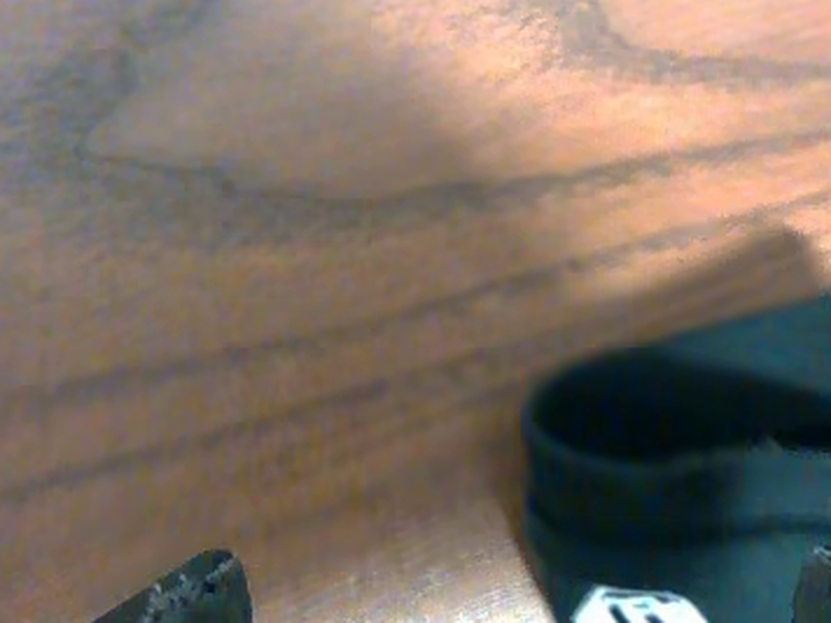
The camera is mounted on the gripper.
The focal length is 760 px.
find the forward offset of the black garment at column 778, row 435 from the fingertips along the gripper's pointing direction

4.4 centimeters

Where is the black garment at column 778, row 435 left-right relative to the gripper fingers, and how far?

4.6 centimeters to the right

